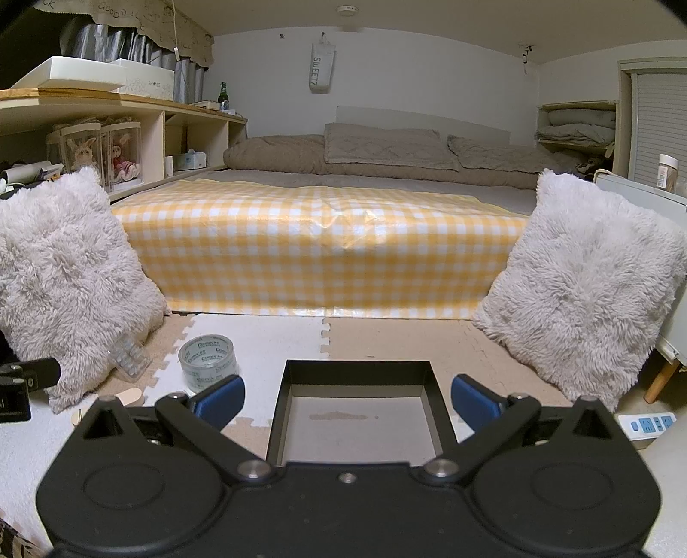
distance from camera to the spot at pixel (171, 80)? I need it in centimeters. The spot at pixel (171, 80) sits about 78.8 cm away.
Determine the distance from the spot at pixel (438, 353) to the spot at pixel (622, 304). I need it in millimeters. 339 mm
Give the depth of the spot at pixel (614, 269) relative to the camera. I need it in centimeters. Roughly 36.9 cm.
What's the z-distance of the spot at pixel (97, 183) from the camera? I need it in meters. It's roughly 0.473 m from the lens.
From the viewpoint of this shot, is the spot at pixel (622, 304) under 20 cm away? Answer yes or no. No
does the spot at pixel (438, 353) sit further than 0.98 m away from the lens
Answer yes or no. No
